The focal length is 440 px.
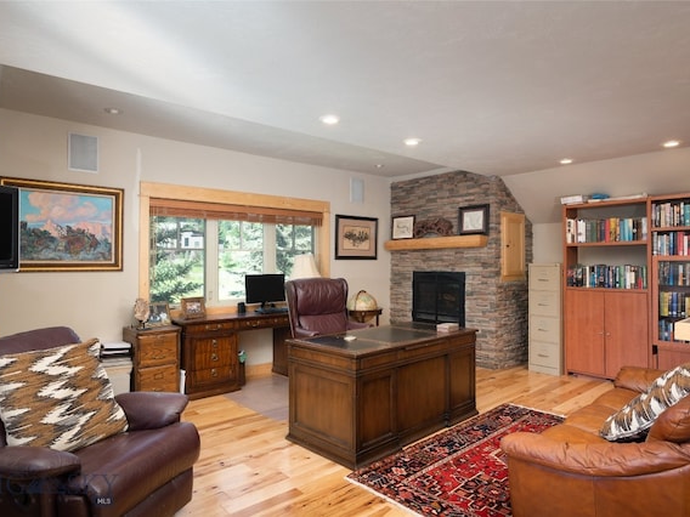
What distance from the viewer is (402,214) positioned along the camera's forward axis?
6.63m

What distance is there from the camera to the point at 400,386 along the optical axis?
316cm

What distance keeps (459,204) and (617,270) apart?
203 cm

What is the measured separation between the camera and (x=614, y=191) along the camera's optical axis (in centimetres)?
505

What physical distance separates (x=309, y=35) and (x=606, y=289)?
4.43m

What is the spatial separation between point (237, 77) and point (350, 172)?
12.3ft

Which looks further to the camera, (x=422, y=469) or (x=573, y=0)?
(x=422, y=469)

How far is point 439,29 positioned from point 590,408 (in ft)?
7.74

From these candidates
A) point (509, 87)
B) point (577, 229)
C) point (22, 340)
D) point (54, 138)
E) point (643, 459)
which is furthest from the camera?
point (577, 229)

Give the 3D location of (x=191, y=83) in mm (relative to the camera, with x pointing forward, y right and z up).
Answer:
(2722, -929, 1064)

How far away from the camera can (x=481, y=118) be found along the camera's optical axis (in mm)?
3334

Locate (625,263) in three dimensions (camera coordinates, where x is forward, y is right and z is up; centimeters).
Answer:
(519, 335, -7)

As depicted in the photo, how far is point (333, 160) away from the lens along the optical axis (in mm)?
5617

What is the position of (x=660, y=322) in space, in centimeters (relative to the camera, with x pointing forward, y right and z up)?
(456, 332, -67)

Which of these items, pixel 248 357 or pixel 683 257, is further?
pixel 248 357

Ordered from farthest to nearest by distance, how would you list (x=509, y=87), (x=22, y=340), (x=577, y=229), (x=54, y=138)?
1. (x=577, y=229)
2. (x=54, y=138)
3. (x=509, y=87)
4. (x=22, y=340)

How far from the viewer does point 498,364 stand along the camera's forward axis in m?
5.52

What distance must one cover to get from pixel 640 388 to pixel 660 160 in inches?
106

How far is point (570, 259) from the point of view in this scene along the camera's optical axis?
17.4ft

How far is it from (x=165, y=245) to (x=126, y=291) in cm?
65

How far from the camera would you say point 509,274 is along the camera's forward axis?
18.6 ft

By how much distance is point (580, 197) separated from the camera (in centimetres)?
503

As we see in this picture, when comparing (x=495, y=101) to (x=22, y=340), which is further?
(x=495, y=101)
